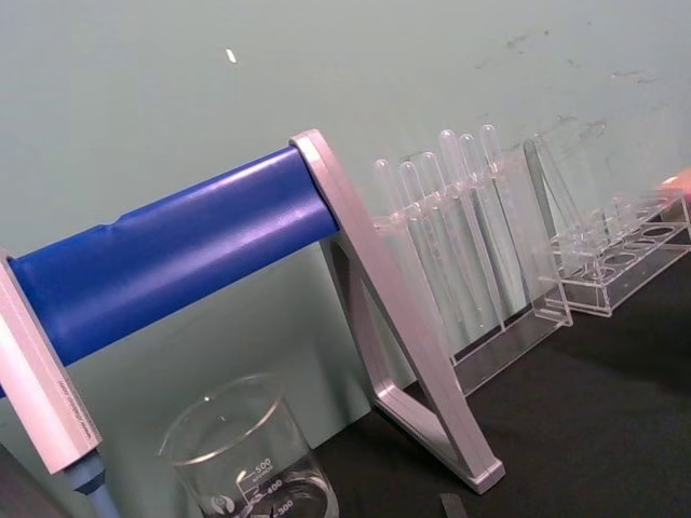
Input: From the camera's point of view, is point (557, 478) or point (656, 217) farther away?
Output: Point (656, 217).
